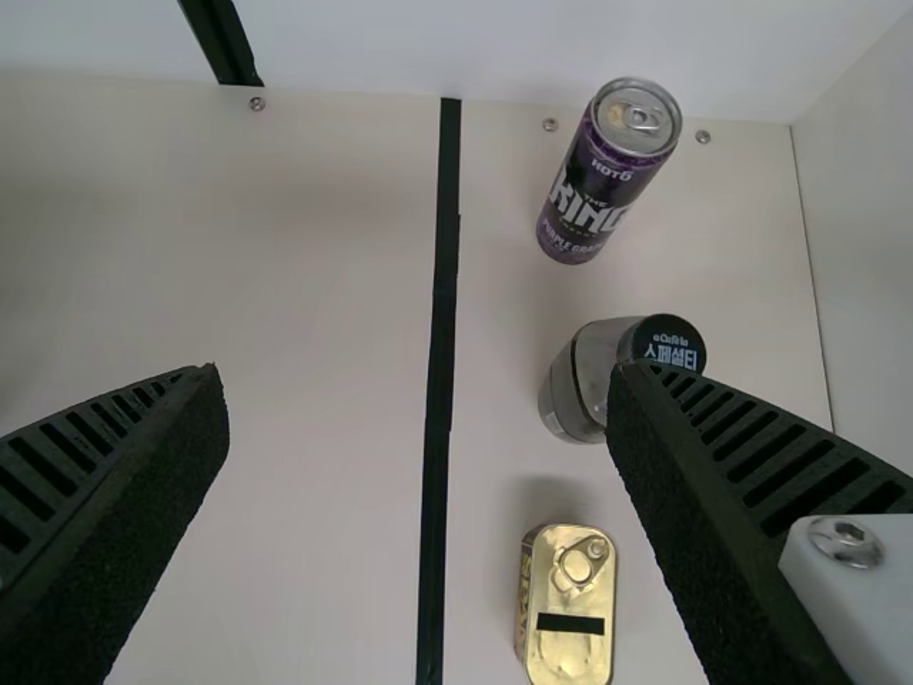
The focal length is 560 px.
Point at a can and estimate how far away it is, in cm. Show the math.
Location: (629, 129)
Edge pixels: (570, 145), (638, 195)
Span in pixels = √((638 − 570)² + (195 − 145)²) = 84 px
Real span ≈ 5.2 cm
Depth = focal length × real span ÷ span in pixels = 560 × 5.2 ÷ 84 = 34.7 cm
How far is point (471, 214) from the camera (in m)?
0.47
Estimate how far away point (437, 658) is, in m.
0.38
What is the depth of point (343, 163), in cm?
47.2
